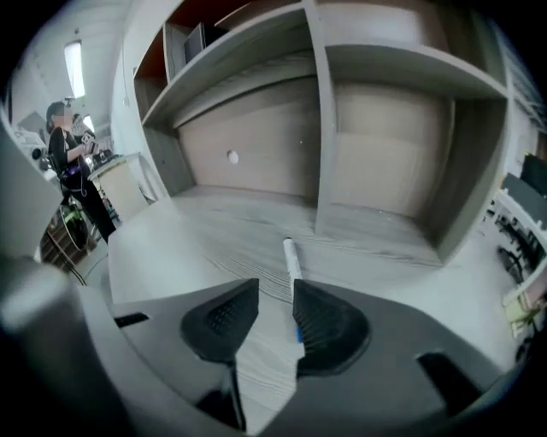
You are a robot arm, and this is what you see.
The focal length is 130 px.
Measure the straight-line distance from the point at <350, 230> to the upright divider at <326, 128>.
Around 16.2 centimeters
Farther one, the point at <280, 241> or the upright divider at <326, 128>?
The point at <280, 241>
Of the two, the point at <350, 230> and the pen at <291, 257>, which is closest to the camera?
The pen at <291, 257>
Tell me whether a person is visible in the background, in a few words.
Yes, on the left.
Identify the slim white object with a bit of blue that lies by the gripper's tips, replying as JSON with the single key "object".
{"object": "marker"}
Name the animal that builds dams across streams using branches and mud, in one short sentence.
Beavers build dams from branches and mud.
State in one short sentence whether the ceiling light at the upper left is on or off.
The ceiling light is on.
